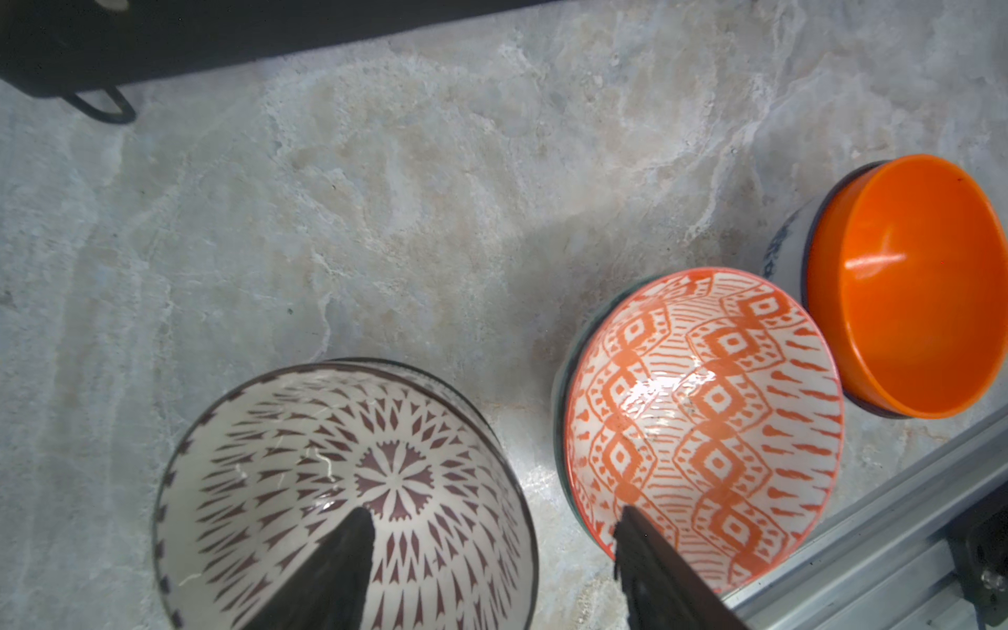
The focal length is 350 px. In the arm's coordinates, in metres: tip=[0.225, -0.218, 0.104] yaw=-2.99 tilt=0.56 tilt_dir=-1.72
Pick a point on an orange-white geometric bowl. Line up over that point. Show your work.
Orange-white geometric bowl: pixel (701, 418)
Where the gripper would land: (473, 474)
Error right in the image ≈ 0.120 m
Error up in the image ≈ 0.011 m
Image right, in the arm's axes = (cos(yaw), sin(yaw)) = (cos(-2.99), sin(-2.99)) = (-0.989, -0.151)
Image up, in the arm's axes = (-sin(yaw), cos(yaw)) = (0.151, -0.989)
Move = error right · image right + error up · image up = 0.120 · (-0.989, -0.151) + 0.011 · (0.151, -0.989) = (-0.117, -0.029) m
New position = tip + move = (0.225, -0.218) + (-0.117, -0.029) = (0.108, -0.247) m
Length of the move = √((-0.117)² + (-0.029)²) = 0.121 m
Lined up before moving (within 0.02 m)? 0.121 ≥ 0.02, so no
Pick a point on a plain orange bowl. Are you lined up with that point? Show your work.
Plain orange bowl: pixel (908, 254)
Where the gripper would land: (473, 474)
Error right in the image ≈ 0.232 m
Error up in the image ≈ 0.090 m
Image right, in the arm's axes = (cos(yaw), sin(yaw)) = (cos(-2.99), sin(-2.99)) = (-0.989, -0.151)
Image up, in the arm's axes = (-sin(yaw), cos(yaw)) = (0.151, -0.989)
Move = error right · image right + error up · image up = 0.232 · (-0.989, -0.151) + 0.090 · (0.151, -0.989) = (-0.216, -0.124) m
New position = tip + move = (0.225, -0.218) + (-0.216, -0.124) = (0.009, -0.342) m
Length of the move = √((-0.216)² + (-0.124)²) = 0.249 m
Lined up (within 0.02 m)? 0.249 ≥ 0.02, so no
